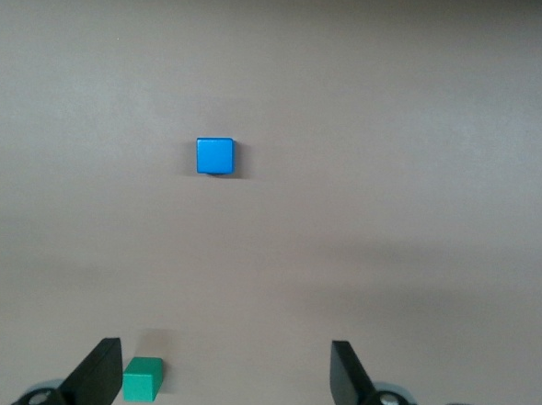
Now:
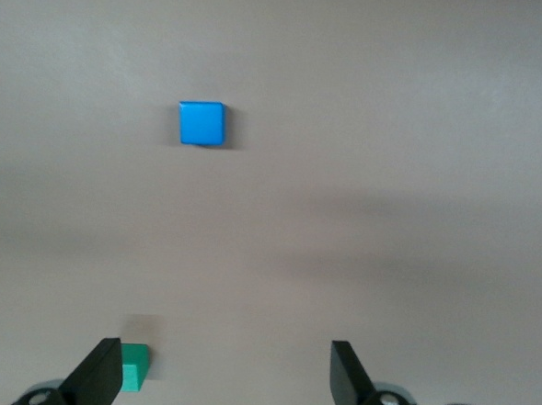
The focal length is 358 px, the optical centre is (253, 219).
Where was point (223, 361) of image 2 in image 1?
[232, 375]
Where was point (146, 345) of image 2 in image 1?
[160, 359]
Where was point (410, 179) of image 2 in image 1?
[398, 203]
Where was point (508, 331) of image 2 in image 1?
[499, 345]
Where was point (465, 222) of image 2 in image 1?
[450, 241]
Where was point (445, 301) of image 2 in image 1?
[438, 315]
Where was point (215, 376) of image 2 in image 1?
[225, 390]
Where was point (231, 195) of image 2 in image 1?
[240, 218]
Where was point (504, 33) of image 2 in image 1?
[469, 79]
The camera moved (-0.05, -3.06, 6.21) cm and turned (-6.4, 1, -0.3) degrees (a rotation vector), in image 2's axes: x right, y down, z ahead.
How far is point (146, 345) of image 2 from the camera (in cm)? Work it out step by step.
Same point in image 1: (160, 359)
Lens distortion: small
Corrected for the turn = (160, 359) rotated by (6.4, -1, 0.3) degrees = (156, 315)
Shift in y = 315 - 345 = -30 px
Pixels from centre = 315 - 219 = 96 px
Depth = (focal length × move down - pixels from centre × move ahead) / shift = (358 × (-3.06) - 96 × 6.21) / (-30) = (-1095.48 - 596.16) / (-30) = -1691.64 / (-30) = 56.4 cm
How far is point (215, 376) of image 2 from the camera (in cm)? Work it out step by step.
Same point in image 1: (225, 390)
Lens distortion: small
Corrected for the turn = (225, 390) rotated by (6.4, -1, 0.3) degrees = (219, 343)
Shift in y = 343 - 376 = -33 px
Pixels from centre = 343 - 219 = 124 px
Depth = (focal length × move down - pixels from centre × move ahead) / shift = (358 × (-3.06) - 124 × 6.21) / (-33) = (-1095.48 - 770.04) / (-33) = -1865.52 / (-33) = 56.5 cm
